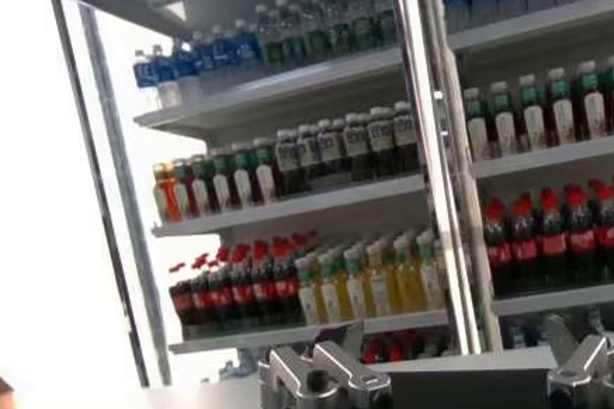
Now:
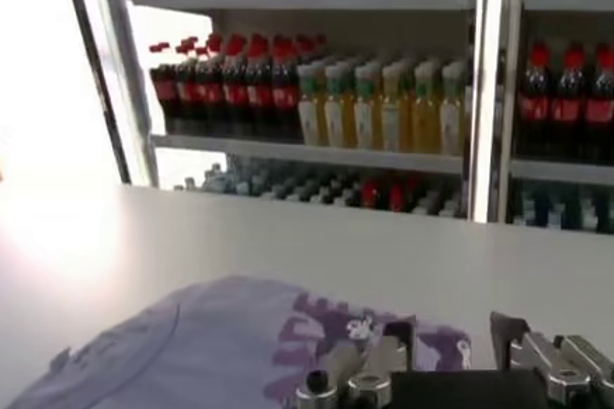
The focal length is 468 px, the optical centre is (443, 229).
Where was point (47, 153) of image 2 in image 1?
[67, 386]
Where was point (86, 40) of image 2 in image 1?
[117, 274]
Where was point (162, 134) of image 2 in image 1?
[179, 342]
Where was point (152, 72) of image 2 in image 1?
[171, 289]
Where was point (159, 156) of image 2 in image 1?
[176, 364]
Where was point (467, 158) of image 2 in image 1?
[450, 307]
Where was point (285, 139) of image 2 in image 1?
[290, 324]
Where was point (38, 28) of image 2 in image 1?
[70, 273]
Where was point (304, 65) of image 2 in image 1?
[300, 258]
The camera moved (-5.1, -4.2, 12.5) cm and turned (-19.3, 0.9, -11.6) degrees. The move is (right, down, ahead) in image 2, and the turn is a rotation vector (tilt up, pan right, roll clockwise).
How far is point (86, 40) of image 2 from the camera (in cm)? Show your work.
In image 1: (117, 274)
Lens distortion: small
Corrected for the turn = (117, 274) rotated by (19.3, -0.9, 11.6) degrees = (103, 42)
Parallax in x = 103 - 86 = 17 px
Pixels from centre = 103 - 443 = -340 px
Depth = (focal length * move right - pixels from centre * move ahead) / parallax = (468 * (-5.1) - (-340) * 12.5) / 17 = (-2386.8 - (-4250)) / 17 = 1863.2 / 17 = 109.6 cm
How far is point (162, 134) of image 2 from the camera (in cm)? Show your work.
In image 1: (179, 342)
Lens distortion: small
Corrected for the turn = (179, 342) rotated by (19.3, -0.9, 11.6) degrees = (169, 127)
Parallax in x = 169 - 162 = 7 px, too small to triangulate
Depth by eye ≈ 127.0 cm
